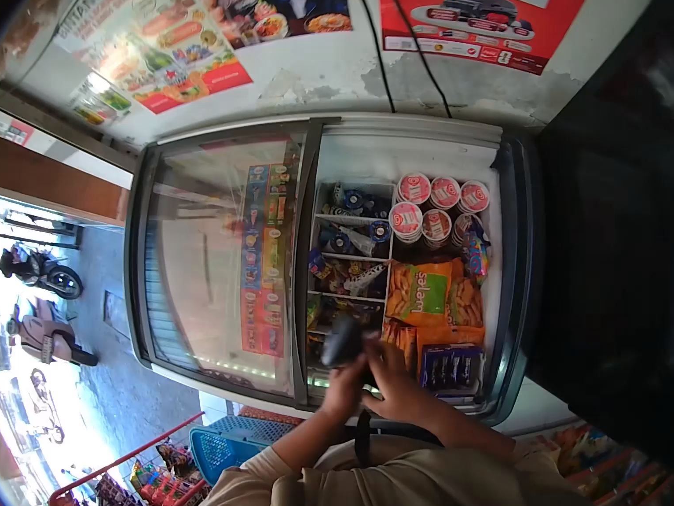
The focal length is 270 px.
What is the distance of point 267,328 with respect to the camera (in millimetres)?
522

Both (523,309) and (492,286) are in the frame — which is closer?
(523,309)

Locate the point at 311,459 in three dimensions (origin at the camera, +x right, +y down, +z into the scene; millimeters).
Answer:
(-47, 334, 345)

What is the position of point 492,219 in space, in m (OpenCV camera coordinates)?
(0.346, -0.078, 0.530)

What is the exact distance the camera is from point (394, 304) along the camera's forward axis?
0.611 m

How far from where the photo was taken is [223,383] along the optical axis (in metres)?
0.567

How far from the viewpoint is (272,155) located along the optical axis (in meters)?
0.862

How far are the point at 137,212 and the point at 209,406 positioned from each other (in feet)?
4.375

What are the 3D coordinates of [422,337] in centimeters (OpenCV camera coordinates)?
(19.0, 19.0, 56.6)

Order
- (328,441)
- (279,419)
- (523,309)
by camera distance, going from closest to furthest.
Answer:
(328,441), (523,309), (279,419)

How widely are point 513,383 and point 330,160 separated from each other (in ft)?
2.177

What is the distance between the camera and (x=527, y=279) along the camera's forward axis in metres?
0.435

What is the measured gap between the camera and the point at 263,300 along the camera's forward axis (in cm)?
52.3

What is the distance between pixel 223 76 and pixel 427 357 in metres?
0.717

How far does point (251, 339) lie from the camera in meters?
0.530

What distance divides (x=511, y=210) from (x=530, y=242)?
0.252 ft

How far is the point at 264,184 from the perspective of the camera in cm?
52.4

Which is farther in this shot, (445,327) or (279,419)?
(279,419)

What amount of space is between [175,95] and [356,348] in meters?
0.633

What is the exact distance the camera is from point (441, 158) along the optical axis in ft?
1.808

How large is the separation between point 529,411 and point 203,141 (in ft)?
5.920

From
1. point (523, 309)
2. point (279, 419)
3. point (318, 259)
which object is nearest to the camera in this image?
point (523, 309)

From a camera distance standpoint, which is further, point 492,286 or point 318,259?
point 318,259
